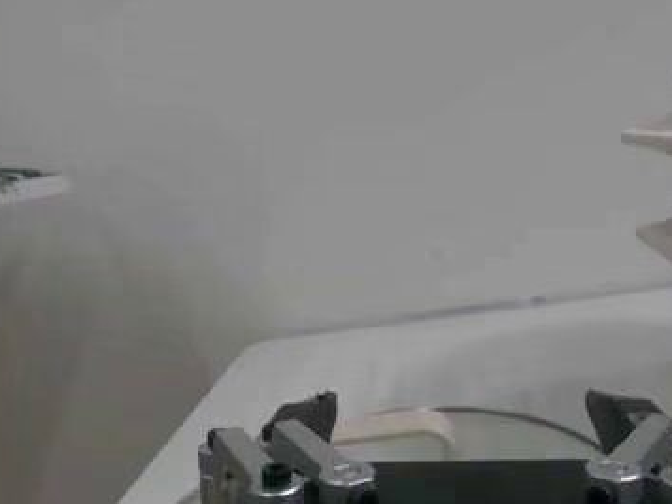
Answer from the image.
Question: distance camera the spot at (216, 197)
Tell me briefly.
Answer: It's 69.5cm away.

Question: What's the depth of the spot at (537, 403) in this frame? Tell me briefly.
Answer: Looks like 44.4cm.

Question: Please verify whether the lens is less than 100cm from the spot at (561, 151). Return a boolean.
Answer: True

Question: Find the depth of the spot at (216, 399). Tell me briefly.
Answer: Looks like 56.7cm.

